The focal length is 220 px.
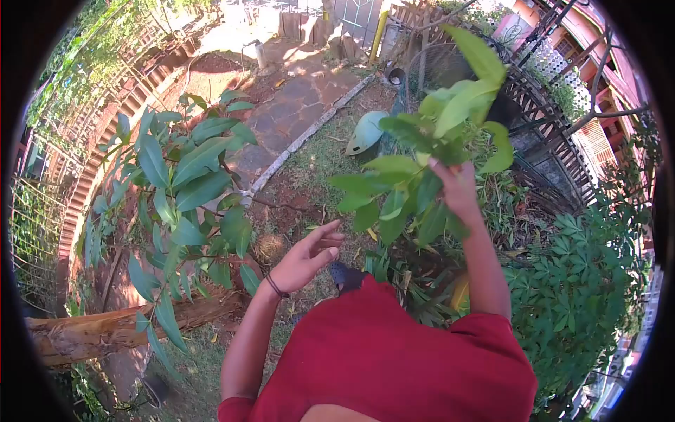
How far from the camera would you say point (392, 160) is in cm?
49.6

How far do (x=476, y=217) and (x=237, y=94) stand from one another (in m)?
0.838

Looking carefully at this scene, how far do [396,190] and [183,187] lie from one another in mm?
456

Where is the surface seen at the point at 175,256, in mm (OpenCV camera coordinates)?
(-336, 79, 339)

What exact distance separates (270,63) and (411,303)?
2737 millimetres

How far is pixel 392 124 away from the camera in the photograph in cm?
32.6

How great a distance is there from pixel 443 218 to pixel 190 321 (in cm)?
113.7

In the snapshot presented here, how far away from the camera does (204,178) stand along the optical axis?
1.235 feet

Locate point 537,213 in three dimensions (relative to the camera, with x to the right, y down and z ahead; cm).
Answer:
(208.0, -3.2, 157.3)

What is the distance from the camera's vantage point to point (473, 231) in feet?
1.092

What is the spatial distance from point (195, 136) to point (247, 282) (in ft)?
1.686

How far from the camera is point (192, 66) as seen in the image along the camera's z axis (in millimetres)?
2003

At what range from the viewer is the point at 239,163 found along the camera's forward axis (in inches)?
66.36

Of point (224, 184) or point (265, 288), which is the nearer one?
point (265, 288)

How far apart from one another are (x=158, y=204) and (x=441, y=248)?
1355 millimetres

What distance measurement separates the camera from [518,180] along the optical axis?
1632 millimetres

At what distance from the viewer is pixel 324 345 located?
284 mm

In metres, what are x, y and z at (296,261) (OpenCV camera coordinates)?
(-0.072, 0.073, 0.342)

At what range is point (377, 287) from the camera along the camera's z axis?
23.19 inches
